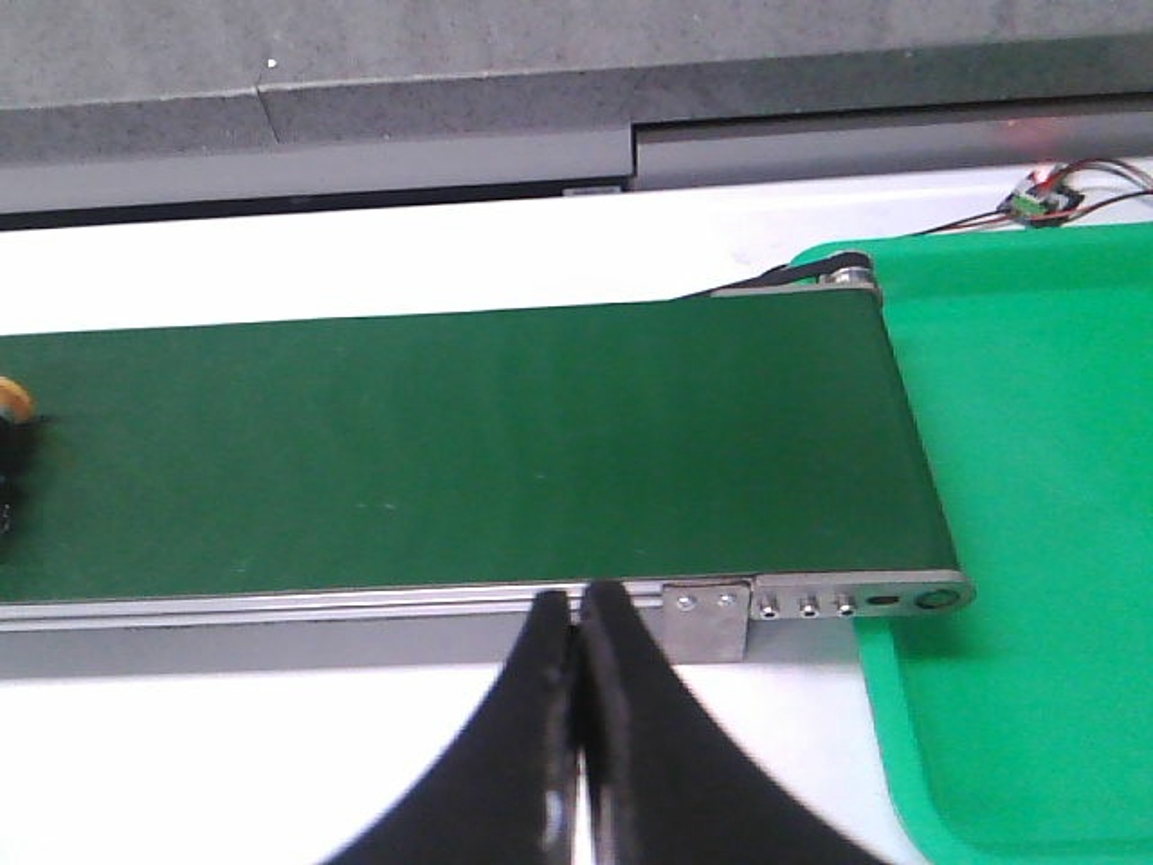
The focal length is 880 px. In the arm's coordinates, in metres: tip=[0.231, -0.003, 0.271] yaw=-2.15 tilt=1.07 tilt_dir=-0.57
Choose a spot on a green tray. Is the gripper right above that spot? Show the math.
Green tray: at (1034, 539)
Going straight down, the gripper lands: below the picture
Gap right in the picture ≈ 0.194 m
Gap up in the picture ≈ 0.166 m
Picture right, in the arm's axes = (cos(yaw), sin(yaw)) = (cos(-2.15), sin(-2.15)) = (-0.547, -0.837)
Picture up, in the arm's axes = (-sin(yaw), cos(yaw)) = (0.837, -0.547)
Move = gap right × picture right + gap up × picture up = 0.194 × (-0.547, -0.837) + 0.166 × (0.837, -0.547) = (0.033, -0.253) m
Goal = tip + move = (0.231, -0.003) + (0.033, -0.253) = (0.264, -0.256) m
Length of the move = √(0.033² + (-0.253)²) = 0.255 m
Lined up (within 0.02 m)? 0.255 ≥ 0.02, so no
